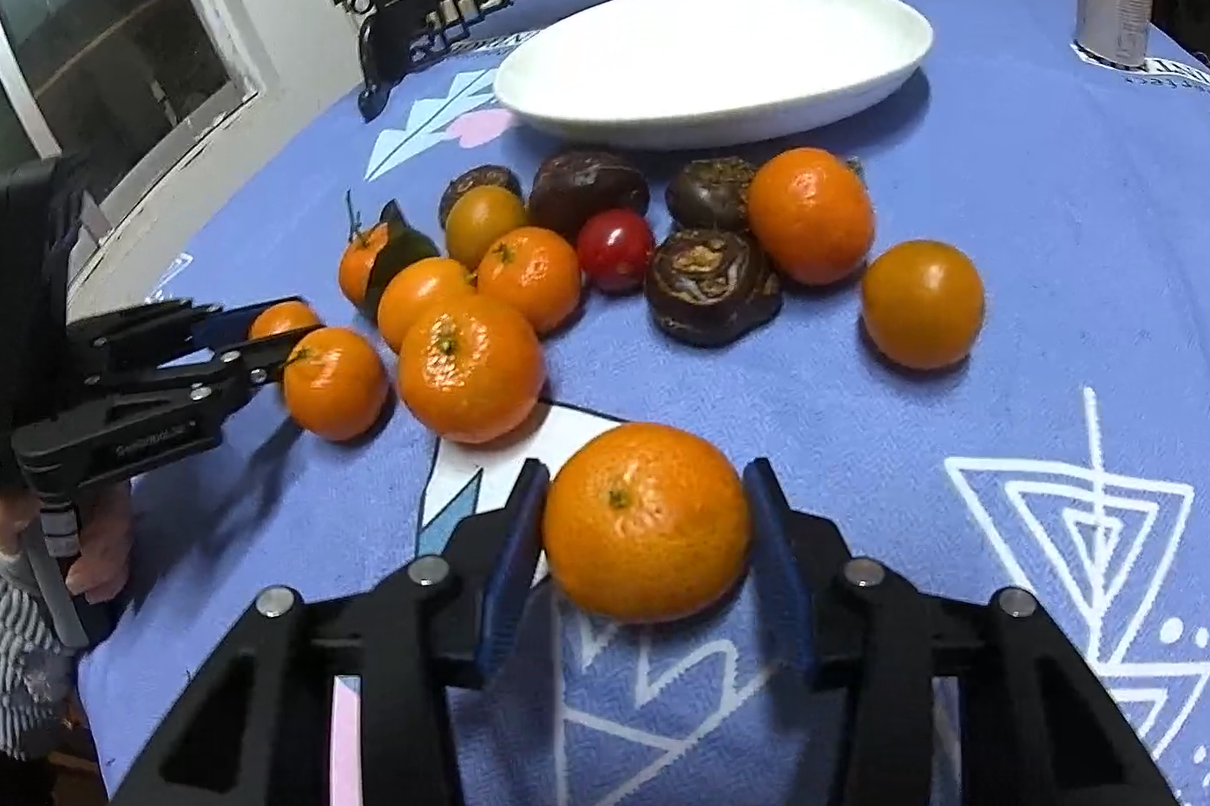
- In a left-to-right scan of the image, is the lone orange fruit located at <921, 303> met after or before the midpoint?
Options: after | before
- after
- Going from the top of the image toward the bottom, which do you get to later: the larger orange mandarin located at <646, 521> or the small red tomato located at <615, 249>?
Options: the larger orange mandarin | the small red tomato
- the larger orange mandarin
- Turn the picture a quarter turn clockwise: would the larger orange mandarin located at <646, 521> be below or above the lone orange fruit located at <921, 303>?
Options: below | above
- above
- Towing the larger orange mandarin located at <646, 521> and the small red tomato located at <615, 249> away from the lens together, is the small red tomato located at <615, 249> the trailing one?
Options: yes | no
- no
- To stretch a string straight from the camera to one object, which needs the shorter string, the small red tomato located at <615, 249> or the larger orange mandarin located at <646, 521>?
Options: the small red tomato | the larger orange mandarin
- the larger orange mandarin
